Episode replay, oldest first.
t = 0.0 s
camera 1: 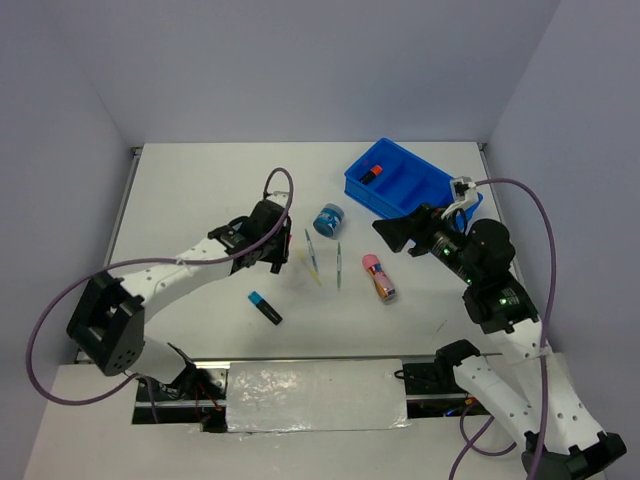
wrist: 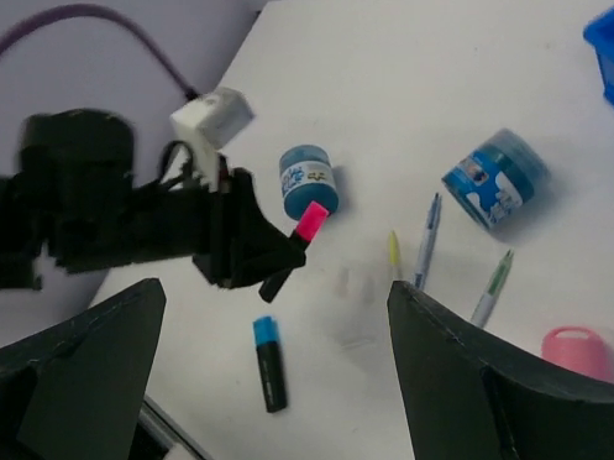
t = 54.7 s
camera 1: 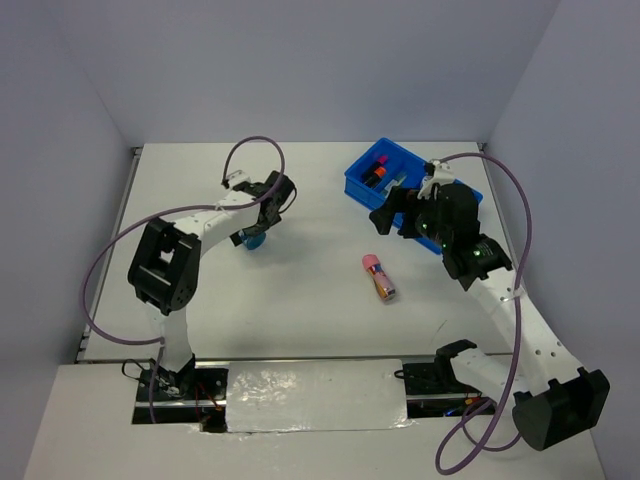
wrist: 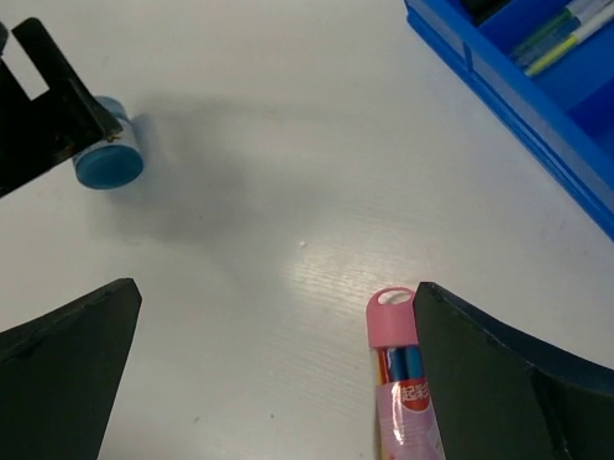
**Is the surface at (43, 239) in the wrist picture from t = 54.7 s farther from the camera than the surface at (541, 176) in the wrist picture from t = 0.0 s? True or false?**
True.

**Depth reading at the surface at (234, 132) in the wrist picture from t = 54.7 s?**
45.8 centimetres.

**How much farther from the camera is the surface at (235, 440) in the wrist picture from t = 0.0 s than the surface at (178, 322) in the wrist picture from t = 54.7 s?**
8.2 centimetres.

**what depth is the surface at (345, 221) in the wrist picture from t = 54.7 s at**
39.8 centimetres.

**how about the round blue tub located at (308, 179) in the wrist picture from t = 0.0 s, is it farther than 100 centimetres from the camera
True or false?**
False.

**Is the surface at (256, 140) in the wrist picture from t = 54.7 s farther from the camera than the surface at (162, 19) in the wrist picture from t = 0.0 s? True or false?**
False.

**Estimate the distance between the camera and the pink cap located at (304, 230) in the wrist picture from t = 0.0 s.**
43.6 centimetres.

